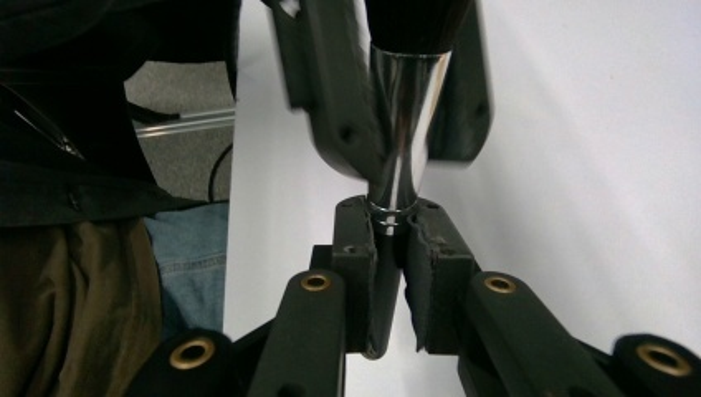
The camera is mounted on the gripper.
Estimate the camera's range to the spot at (x=458, y=75). -> From the viewpoint of this photo, the spot at (x=458, y=75) is 8.0cm away.
Find the distance between the spot at (x=415, y=66) and the spot at (x=32, y=40). -> The actual distance between the spot at (x=415, y=66) and the spot at (x=32, y=40) is close to 35.7cm.
The spot at (x=32, y=40) and the spot at (x=204, y=100): which is further from the camera? -> Between the spot at (x=32, y=40) and the spot at (x=204, y=100), the one lying at greater depth is the spot at (x=204, y=100).
Looking at this photo, what's the depth of the spot at (x=399, y=50)? -> The depth at the spot at (x=399, y=50) is 6.6cm.
Which is farther from the spot the photo was taken from, the spot at (x=681, y=278) or the spot at (x=415, y=66)? -> Of the spot at (x=681, y=278) and the spot at (x=415, y=66), the more remote from the camera is the spot at (x=681, y=278).
I need the actual distance from the spot at (x=204, y=100) to the spot at (x=675, y=248), not the on-screen one. -> Between the spot at (x=204, y=100) and the spot at (x=675, y=248), the distance is 132.1cm.
Is the spot at (x=675, y=248) less than 30cm out from the lens? Return a boolean. -> True
